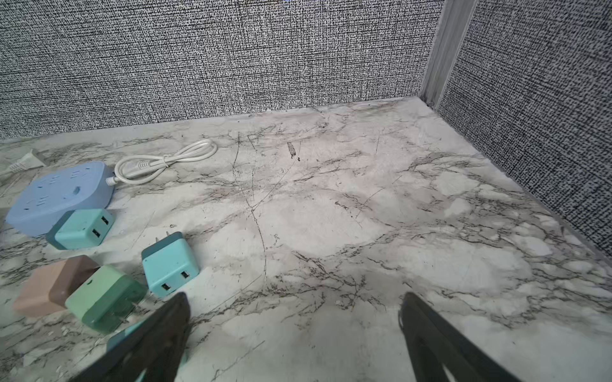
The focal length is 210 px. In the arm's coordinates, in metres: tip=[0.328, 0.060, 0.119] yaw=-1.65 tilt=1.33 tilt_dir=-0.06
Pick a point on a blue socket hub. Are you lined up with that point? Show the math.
Blue socket hub: at (55, 194)
Spot straight below the gripper: (307, 365)
Offset right in the image ≈ -0.320 m
Offset up in the image ≈ 0.169 m
Image right, in the arm's axes = (cos(yaw), sin(yaw)) = (cos(-1.65), sin(-1.65)) = (-0.079, -0.997)
Image up, in the arm's axes = (-sin(yaw), cos(yaw)) = (0.997, -0.079)
Move = offset right × image right + offset up × image up = -0.320 × (-0.079, -0.997) + 0.169 × (0.997, -0.079) = (0.194, 0.306) m
Goal = tip + move = (0.328, 0.060) + (0.194, 0.306) = (0.522, 0.366) m
Length of the move = √(0.194² + 0.306²) = 0.362 m
Lined up (within 0.02 m)? 0.362 ≥ 0.02, so no
